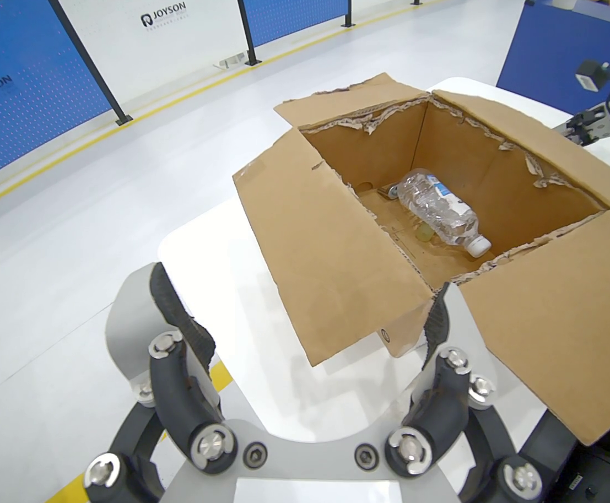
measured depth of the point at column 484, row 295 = 7.7 inches.
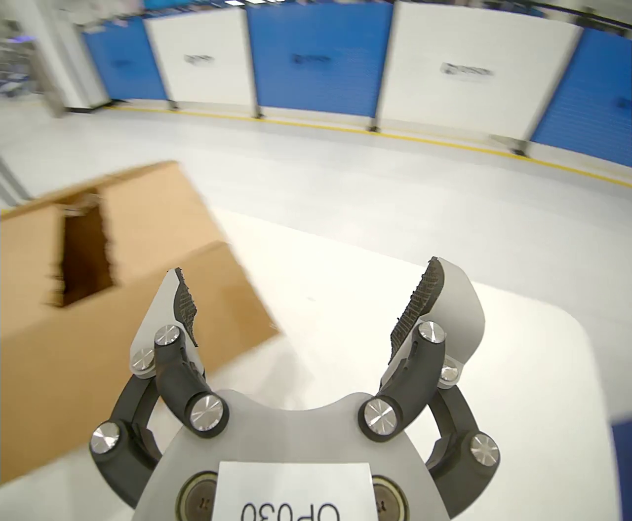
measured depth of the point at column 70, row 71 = 122.8 inches.
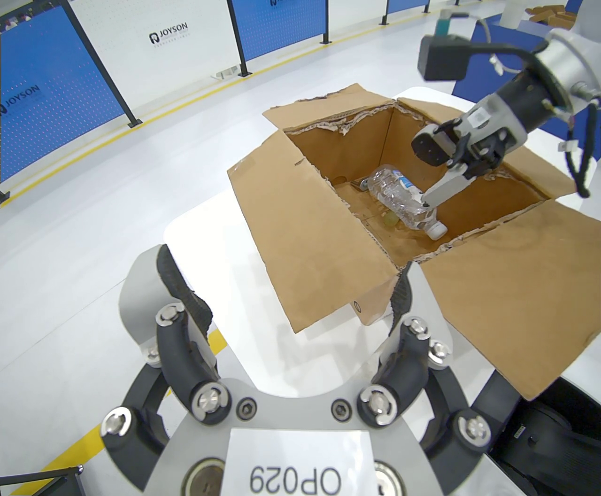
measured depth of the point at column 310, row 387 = 11.5 inches.
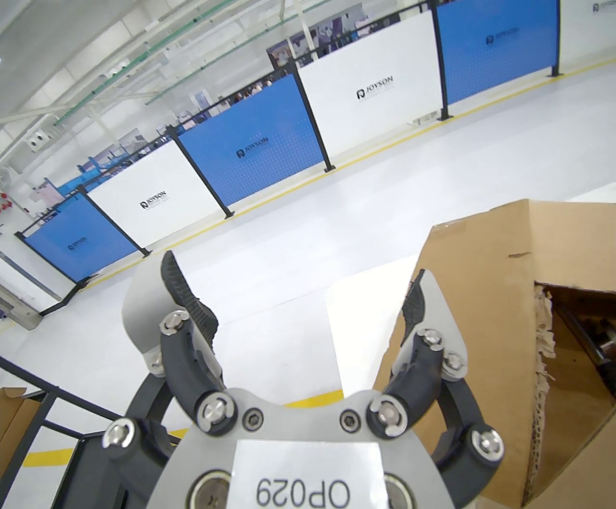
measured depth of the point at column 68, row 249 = 124.4 inches.
